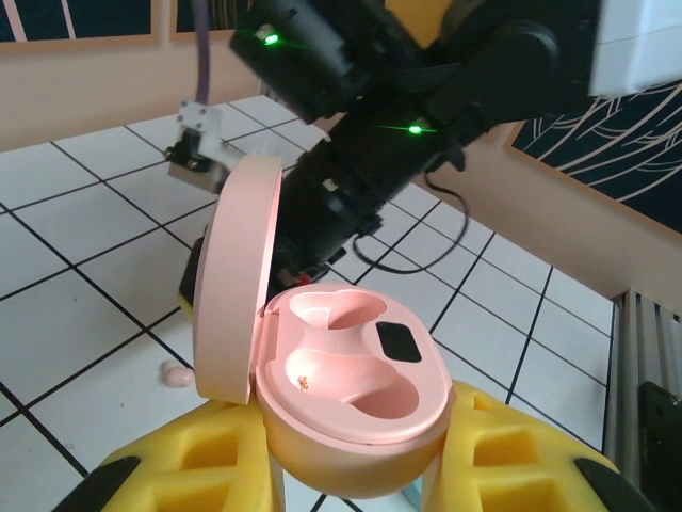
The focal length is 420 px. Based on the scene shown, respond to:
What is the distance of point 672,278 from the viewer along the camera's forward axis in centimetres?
63.2

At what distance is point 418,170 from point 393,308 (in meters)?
0.149

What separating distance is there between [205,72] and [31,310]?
0.254m

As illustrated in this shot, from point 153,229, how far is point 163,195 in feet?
0.207

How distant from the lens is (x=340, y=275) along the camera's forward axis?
490 mm

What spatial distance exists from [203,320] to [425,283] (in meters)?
0.474

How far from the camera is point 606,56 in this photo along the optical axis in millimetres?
179

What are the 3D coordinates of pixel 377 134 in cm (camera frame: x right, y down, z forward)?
(2.1, -6.6, 22.4)

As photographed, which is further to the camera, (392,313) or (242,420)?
(392,313)

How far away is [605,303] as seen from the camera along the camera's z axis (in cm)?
61.6

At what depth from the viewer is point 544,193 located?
0.676 meters

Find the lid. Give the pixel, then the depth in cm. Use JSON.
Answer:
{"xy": [240, 289], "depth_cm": 7.0}

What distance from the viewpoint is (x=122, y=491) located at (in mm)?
55

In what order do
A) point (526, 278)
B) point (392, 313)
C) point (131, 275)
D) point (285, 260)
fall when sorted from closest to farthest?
1. point (392, 313)
2. point (285, 260)
3. point (131, 275)
4. point (526, 278)

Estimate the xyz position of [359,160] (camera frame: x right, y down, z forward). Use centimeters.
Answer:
(1.1, -5.3, 23.0)

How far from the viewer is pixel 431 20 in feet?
2.133

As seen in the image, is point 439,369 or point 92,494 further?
point 439,369

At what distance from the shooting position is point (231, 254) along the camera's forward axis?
7.0 cm
